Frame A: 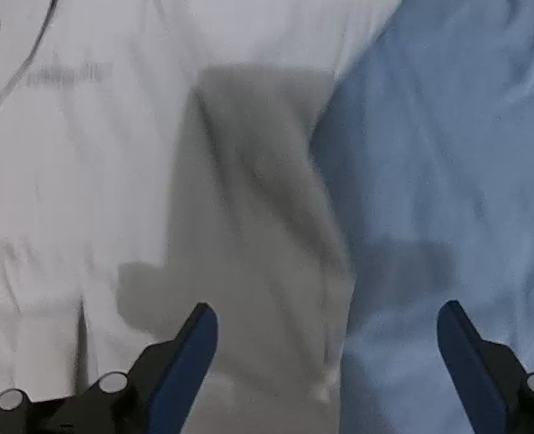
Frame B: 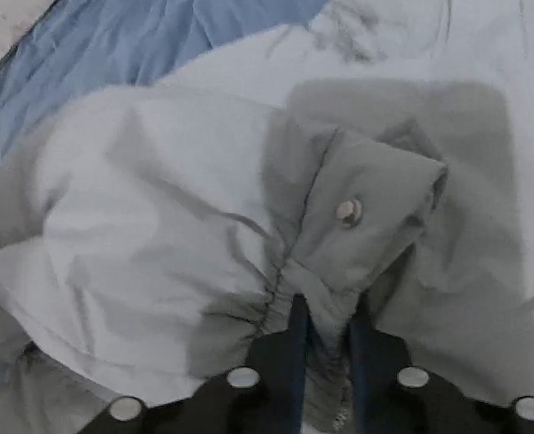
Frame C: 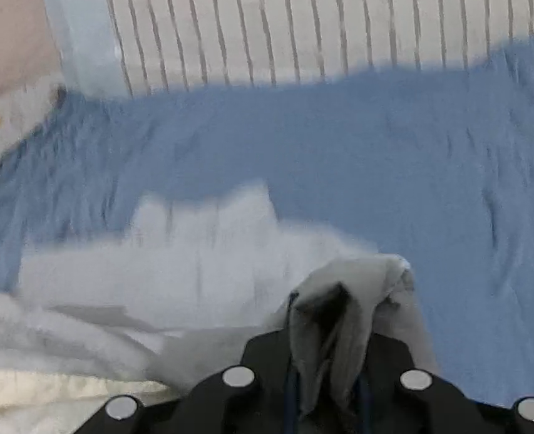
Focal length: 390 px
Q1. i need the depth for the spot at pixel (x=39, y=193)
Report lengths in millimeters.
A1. around 816 millimeters

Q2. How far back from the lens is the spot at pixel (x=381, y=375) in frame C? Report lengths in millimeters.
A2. around 81 millimeters

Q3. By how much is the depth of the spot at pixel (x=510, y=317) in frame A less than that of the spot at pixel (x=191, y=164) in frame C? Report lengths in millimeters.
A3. 614 millimeters

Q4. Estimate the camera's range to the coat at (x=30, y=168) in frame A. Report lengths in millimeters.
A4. around 181 millimeters

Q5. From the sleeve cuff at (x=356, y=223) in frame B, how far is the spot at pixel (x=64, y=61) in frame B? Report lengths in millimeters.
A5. around 556 millimeters

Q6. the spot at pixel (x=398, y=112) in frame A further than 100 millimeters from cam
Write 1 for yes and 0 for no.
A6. 1

